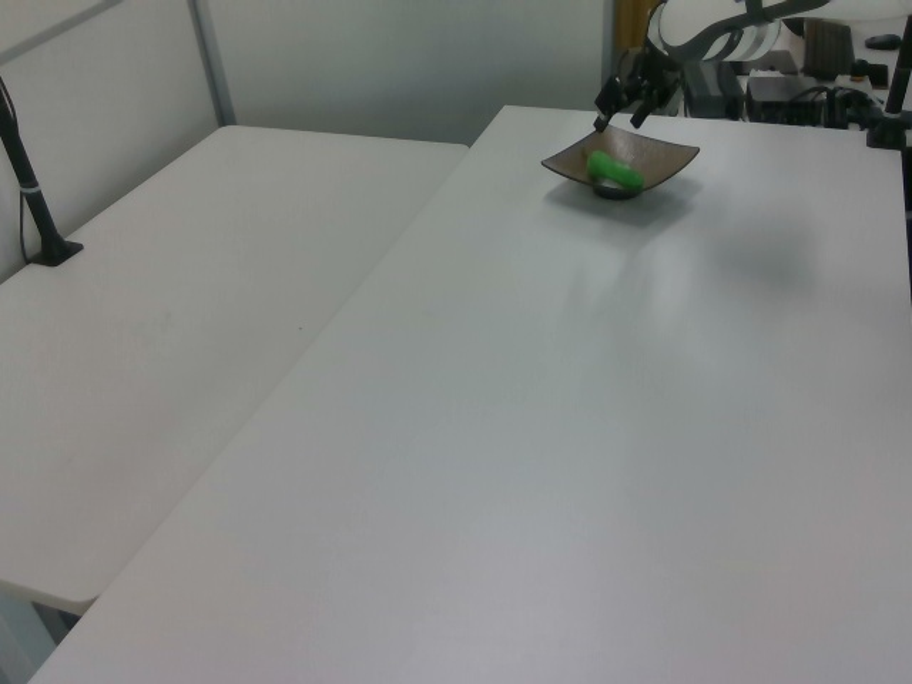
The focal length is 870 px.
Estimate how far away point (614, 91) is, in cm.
137.4
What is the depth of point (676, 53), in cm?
119.0
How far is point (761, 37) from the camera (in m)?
1.203
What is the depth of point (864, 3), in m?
1.021
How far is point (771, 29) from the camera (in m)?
1.205
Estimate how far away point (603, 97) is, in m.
1.403
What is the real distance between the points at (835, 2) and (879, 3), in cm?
4.8
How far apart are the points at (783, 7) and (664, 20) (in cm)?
16.9
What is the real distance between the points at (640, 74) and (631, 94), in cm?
4.1
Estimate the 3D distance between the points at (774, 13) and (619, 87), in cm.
32.5
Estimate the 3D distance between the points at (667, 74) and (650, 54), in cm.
4.1
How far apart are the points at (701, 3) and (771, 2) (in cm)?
10.0
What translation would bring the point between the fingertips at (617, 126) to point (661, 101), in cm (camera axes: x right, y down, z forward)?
7.1, -3.7, -1.6
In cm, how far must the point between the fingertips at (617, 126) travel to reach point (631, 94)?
8.5
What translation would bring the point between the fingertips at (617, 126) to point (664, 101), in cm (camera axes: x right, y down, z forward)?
7.6, -3.6, -1.8
